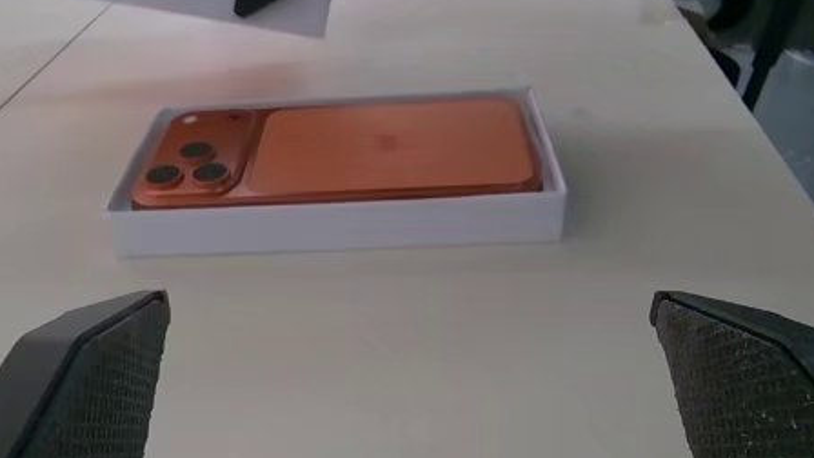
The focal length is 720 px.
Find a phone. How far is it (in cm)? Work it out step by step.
Location: (436, 148)
Edge pixels: (146, 161), (531, 143)
Span in pixels = √((531 - 146)² + (161 - 143)²) = 385 px
True span ≈ 15.7 cm
Distance from the camera = focal length × true span / span in pixels = 720 × 15.7 / 385 = 29.4 cm
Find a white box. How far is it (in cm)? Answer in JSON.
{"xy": [529, 217], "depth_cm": 26.7}
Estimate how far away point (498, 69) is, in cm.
39.8
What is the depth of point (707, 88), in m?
0.366
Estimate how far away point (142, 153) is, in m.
0.311
